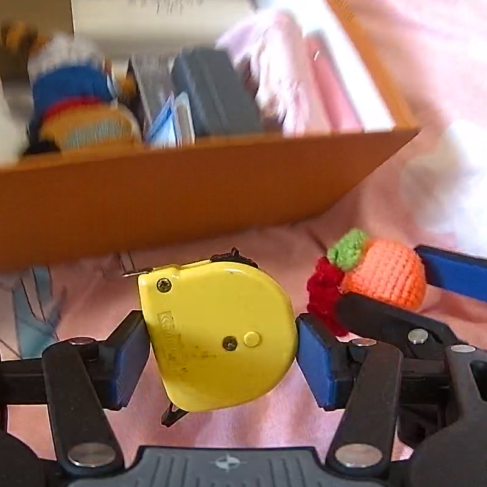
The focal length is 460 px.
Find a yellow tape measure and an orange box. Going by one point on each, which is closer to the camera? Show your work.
Yellow tape measure: at (218, 336), depth ≈ 13.2 cm
Orange box: at (103, 215), depth ≈ 21.1 cm
Comparison: 13.2 < 21.1
Answer: yellow tape measure
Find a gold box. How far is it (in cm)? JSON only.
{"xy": [29, 14], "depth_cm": 26.5}
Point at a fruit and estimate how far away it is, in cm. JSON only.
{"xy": [389, 277], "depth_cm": 18.6}
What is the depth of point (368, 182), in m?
0.30
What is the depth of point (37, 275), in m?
0.25
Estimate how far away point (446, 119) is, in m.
0.28
